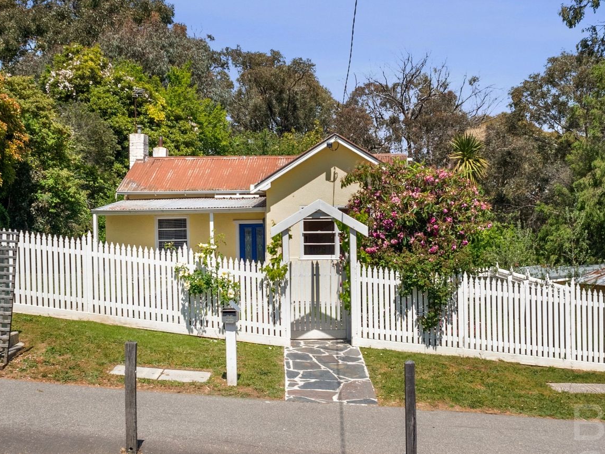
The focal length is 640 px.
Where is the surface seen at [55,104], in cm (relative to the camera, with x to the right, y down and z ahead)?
(-1075, -534, 2781)

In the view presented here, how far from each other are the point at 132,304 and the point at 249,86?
1535 inches

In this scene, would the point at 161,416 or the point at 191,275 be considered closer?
the point at 161,416

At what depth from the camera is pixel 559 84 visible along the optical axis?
119 feet

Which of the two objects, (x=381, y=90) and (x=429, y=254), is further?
(x=381, y=90)

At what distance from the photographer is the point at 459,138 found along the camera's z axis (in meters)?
22.2

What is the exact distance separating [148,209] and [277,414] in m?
11.0

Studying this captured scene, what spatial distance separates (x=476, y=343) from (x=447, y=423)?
4.02 m

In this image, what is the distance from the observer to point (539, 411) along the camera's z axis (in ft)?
30.4

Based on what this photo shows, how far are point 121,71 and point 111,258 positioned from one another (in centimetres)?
2296

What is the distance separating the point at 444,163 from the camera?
120ft

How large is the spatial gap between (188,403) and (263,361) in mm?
2531

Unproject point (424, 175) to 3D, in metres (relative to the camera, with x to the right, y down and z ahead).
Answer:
(2.51, -1.05, 13.25)

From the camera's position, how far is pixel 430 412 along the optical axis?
29.6 ft

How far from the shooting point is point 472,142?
2209 centimetres

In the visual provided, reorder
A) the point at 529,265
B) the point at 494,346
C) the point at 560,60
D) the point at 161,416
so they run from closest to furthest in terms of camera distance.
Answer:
the point at 161,416, the point at 494,346, the point at 529,265, the point at 560,60

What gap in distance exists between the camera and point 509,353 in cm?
1211

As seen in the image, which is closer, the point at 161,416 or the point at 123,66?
the point at 161,416

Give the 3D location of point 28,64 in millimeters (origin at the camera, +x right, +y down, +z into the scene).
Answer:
(-16132, -9556, 37505)

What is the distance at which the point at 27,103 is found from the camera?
64.1ft

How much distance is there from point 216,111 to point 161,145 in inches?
554

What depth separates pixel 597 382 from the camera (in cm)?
1108

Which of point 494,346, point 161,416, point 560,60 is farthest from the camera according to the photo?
point 560,60
